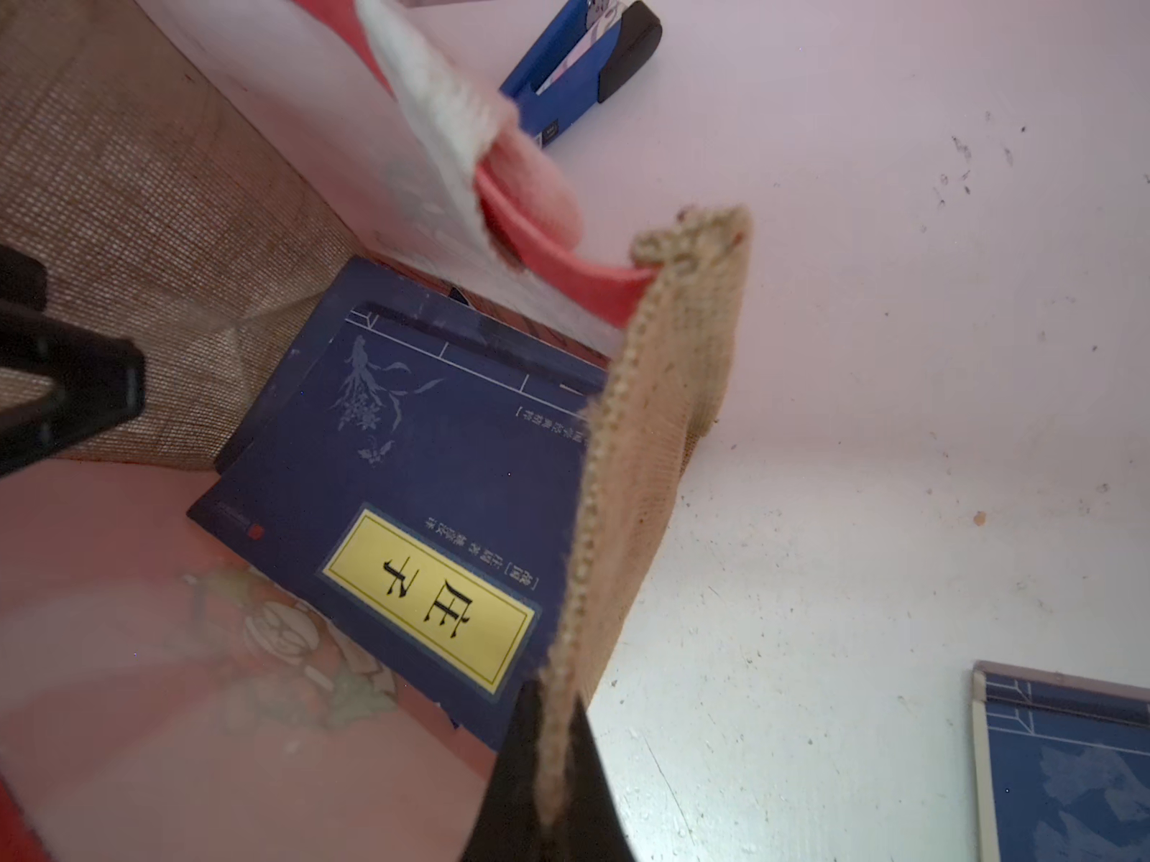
does moving the yellow label at 468,620 to the blue stapler at 598,43 mean bringing it closer to the camera or farther from the camera?
Answer: farther
Image-space vertical direction needed to move the yellow label at 468,620 onto the blue stapler at 598,43: up or down?
Answer: up
